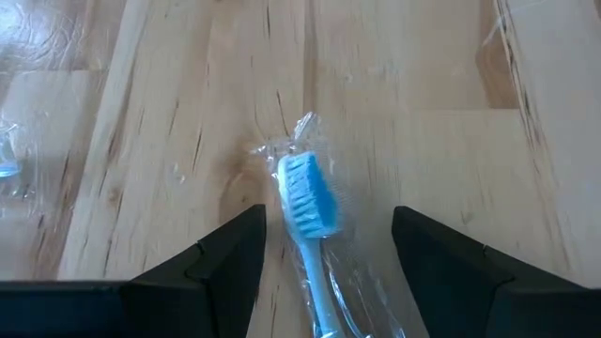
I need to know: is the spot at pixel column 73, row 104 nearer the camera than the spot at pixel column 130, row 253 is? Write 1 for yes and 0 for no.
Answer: 0
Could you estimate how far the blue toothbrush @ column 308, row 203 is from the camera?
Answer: 3.9in
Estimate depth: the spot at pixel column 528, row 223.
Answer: 4.3in
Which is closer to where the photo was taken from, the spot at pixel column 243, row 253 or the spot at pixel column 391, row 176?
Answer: the spot at pixel column 243, row 253
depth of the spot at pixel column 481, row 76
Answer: 5.1in
